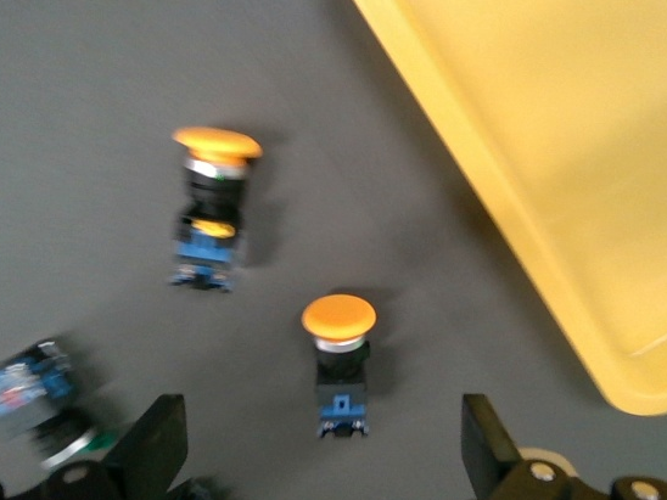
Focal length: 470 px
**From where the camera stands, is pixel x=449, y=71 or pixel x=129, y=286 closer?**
pixel x=449, y=71

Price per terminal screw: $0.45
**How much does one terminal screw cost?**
$0.45

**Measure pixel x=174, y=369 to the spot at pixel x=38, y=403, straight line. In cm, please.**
7.4

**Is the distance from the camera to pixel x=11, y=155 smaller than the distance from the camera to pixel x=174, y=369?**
yes

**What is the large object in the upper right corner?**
A yellow tray

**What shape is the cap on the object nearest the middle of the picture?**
Round, like a mushroom

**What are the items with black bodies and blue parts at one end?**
They look like push-button switches.

